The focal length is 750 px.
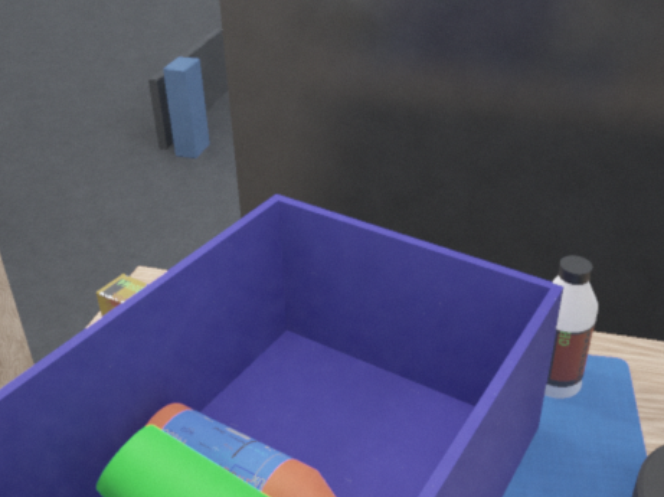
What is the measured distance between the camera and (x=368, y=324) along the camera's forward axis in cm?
76.9

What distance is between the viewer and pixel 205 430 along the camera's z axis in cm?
64.2

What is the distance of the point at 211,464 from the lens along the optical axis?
55.7 cm

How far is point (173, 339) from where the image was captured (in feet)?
2.224

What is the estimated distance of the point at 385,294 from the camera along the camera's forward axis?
2.409 ft

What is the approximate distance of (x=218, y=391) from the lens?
2.507ft

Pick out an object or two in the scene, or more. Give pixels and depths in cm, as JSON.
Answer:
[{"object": "bottle", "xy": [572, 327], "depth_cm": 69.9}]

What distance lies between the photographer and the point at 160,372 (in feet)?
2.220

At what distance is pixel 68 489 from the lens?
0.622m
